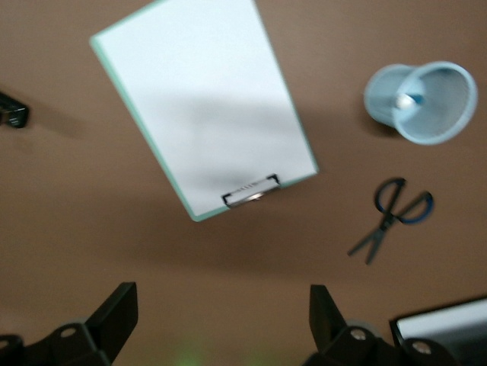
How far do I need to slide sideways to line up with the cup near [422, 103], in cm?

right: 26.3cm

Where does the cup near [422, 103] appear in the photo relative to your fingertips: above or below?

above

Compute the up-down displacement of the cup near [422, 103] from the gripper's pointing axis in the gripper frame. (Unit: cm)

up: 14.4cm

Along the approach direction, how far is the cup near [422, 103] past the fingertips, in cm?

approximately 26.3cm

